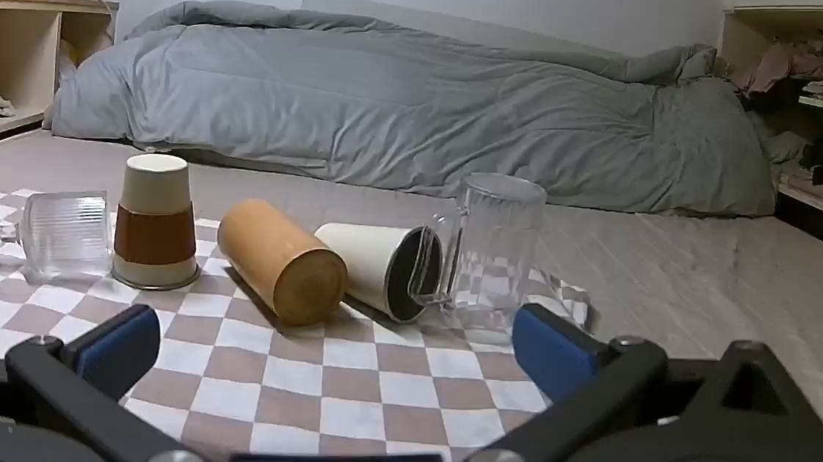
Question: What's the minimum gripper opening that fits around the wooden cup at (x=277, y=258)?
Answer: 6.2 centimetres

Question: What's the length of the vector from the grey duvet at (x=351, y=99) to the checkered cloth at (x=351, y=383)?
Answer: 91.8 centimetres

